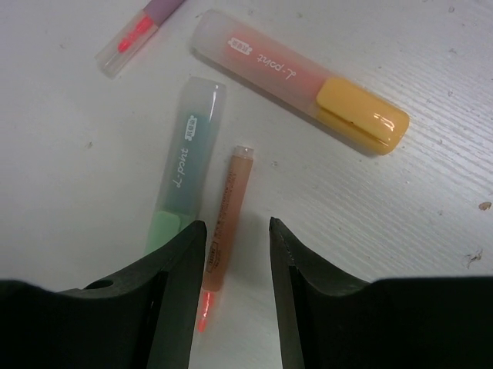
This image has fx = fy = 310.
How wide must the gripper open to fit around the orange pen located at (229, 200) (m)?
Around 0.012 metres, I'd say.
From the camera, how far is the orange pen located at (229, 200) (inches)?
6.6 inches or so.
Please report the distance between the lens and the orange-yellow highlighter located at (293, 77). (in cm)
15.0 centimetres or so.
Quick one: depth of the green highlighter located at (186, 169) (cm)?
Around 16.5 centimetres.
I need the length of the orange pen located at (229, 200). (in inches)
4.3 inches end to end.
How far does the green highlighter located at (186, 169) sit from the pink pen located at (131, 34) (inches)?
Looks like 3.4 inches.
